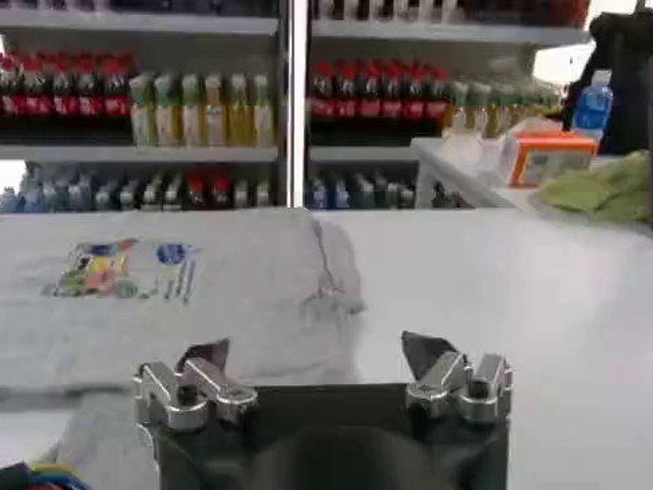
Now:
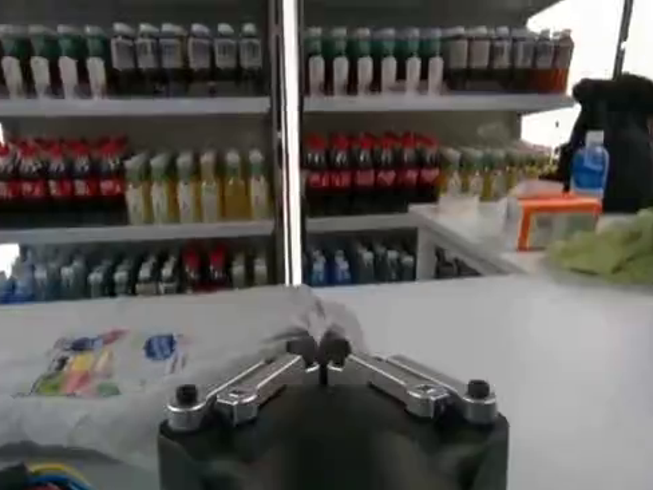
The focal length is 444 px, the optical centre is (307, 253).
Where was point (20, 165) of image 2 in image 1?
[24, 79]
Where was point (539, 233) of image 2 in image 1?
[534, 171]
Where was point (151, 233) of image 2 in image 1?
[156, 155]
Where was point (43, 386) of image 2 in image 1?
[69, 280]
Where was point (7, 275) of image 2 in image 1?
[15, 191]
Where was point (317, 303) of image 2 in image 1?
[316, 224]
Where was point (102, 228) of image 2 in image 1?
[107, 147]
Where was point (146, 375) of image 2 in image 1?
[160, 275]
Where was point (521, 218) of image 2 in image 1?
[517, 156]
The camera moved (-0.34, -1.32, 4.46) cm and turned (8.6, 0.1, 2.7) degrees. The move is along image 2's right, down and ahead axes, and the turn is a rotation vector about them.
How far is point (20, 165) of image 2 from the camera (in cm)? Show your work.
Match in image 1: (24, 79)
Lens distortion: small
Without the rotation = (24, 79) rotated by (-8.6, -0.1, -2.7) degrees = (29, 165)
Shift in x = 29 - 20 = 9 px, too small to triangulate
Depth by eye ≈ 125.0 cm
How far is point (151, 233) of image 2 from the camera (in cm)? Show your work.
Match in image 1: (156, 155)
Lens distortion: small
Without the rotation = (156, 155) rotated by (-8.6, -0.1, -2.7) degrees = (155, 230)
Shift in x = 155 - 151 = 4 px, too small to triangulate
Depth by eye ≈ 130.7 cm
